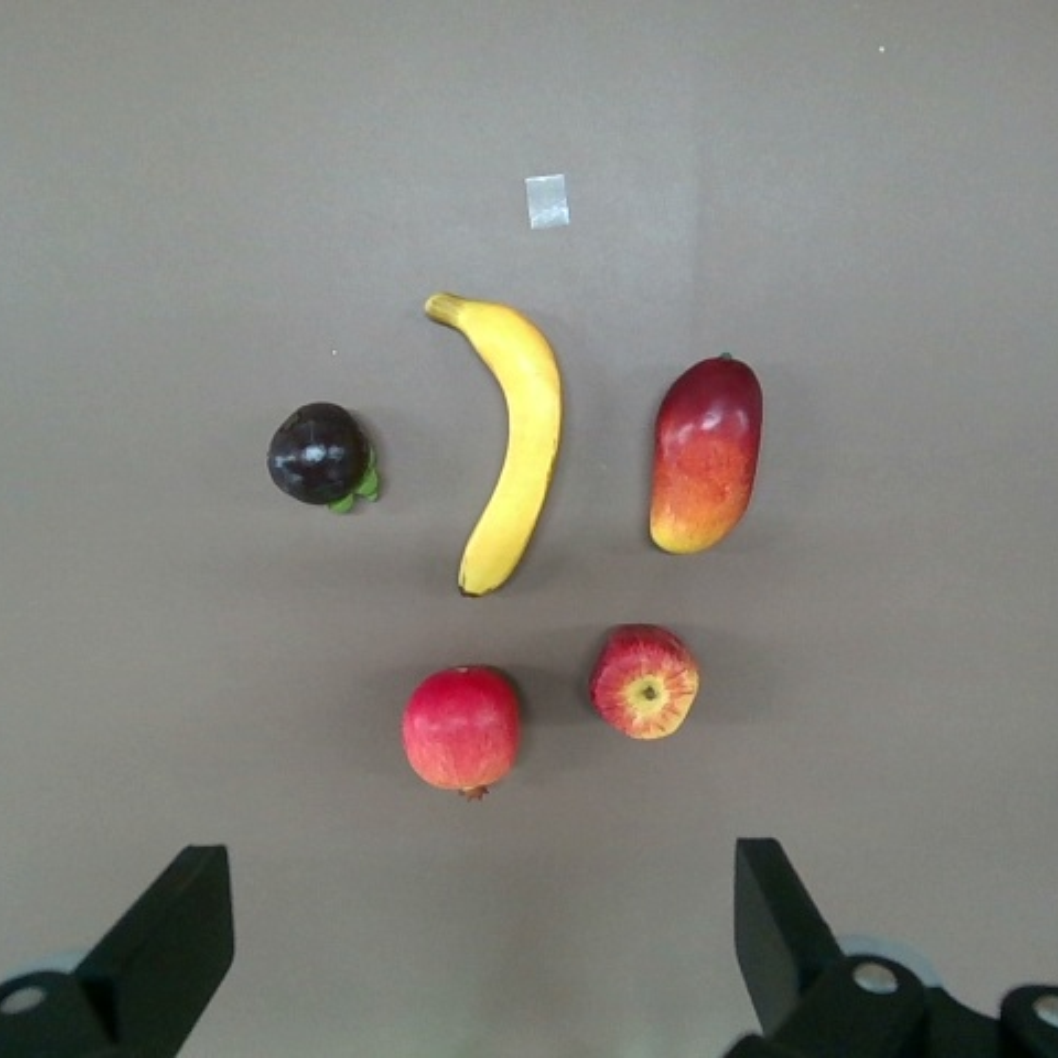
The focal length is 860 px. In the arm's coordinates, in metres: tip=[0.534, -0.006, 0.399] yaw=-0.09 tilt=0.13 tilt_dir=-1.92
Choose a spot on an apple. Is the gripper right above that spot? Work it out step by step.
Apple: at (646, 677)
Where the gripper would land: (548, 499)
Gap right in the picture ≈ 0.061 m
Gap up in the picture ≈ -0.102 m
Picture right, in the arm's axes = (cos(yaw), sin(yaw)) = (cos(-0.09), sin(-0.09)) = (0.996, -0.090)
Picture up, in the arm's axes = (-sin(yaw), cos(yaw)) = (0.090, 0.996)
Move = gap right × picture right + gap up × picture up = 0.061 × (0.996, -0.090) + (-0.102) × (0.090, 0.996) = (0.052, -0.107) m
Target = tip + move = (0.534, -0.006) + (0.052, -0.107) = (0.586, -0.113) m
Distance to move = √(0.052² + (-0.107)²) = 0.119 m
Lined up (within 0.02 m)? 0.119 ≥ 0.02, so no
